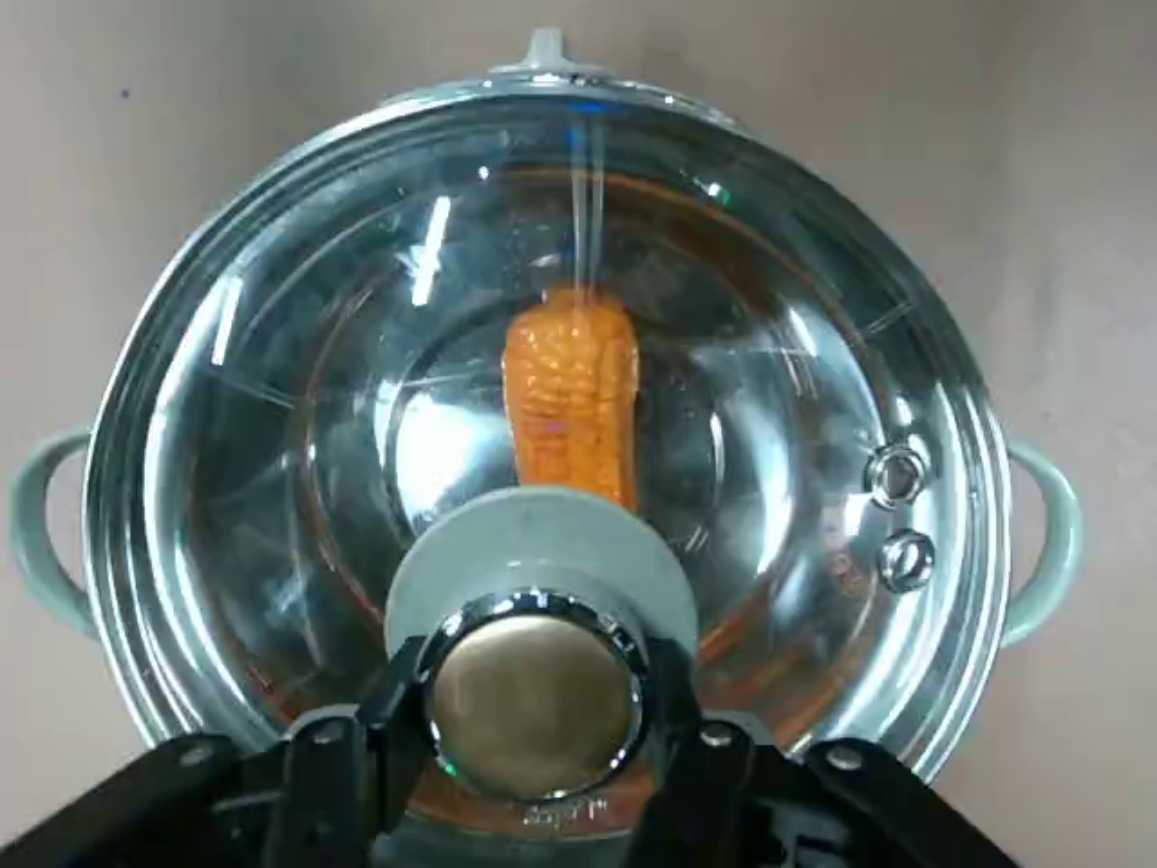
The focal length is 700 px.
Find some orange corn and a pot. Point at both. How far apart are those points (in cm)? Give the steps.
Orange corn: pixel (572, 348), depth ≈ 21.8 cm
Pot: pixel (302, 411), depth ≈ 25.4 cm
Offset across the image ≈ 10.0 cm
Depth offset = 25.4 − 21.8 = 3.6 cm
Straight-line distance = √(offset across the image² + depth offset²) = √(10.0² + 3.6²) = 10.6 cm
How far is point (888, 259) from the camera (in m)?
0.191
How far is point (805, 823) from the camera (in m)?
0.096
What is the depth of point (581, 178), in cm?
20.5
